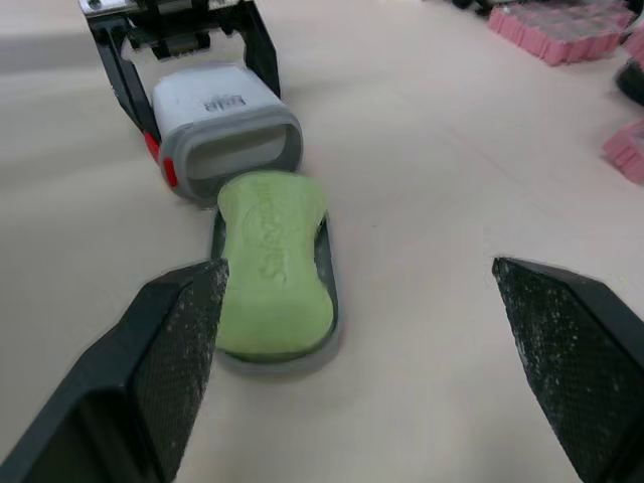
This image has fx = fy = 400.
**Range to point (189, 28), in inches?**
8.8 inches.

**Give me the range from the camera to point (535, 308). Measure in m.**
0.083 metres.

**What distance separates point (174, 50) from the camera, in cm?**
22.9 centimetres.

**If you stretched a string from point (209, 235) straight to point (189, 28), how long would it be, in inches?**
5.0 inches.

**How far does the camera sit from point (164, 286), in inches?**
2.9 inches.

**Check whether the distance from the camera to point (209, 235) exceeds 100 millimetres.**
Yes.

